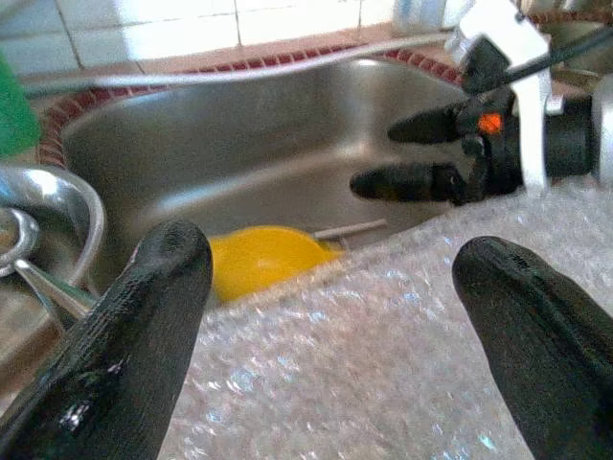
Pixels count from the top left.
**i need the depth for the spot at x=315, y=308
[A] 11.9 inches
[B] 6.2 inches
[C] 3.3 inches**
B

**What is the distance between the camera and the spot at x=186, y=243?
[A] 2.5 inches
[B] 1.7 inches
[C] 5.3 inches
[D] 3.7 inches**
D

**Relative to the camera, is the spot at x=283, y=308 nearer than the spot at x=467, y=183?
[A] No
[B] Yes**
B

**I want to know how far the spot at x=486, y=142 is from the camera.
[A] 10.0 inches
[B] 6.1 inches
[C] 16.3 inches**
A

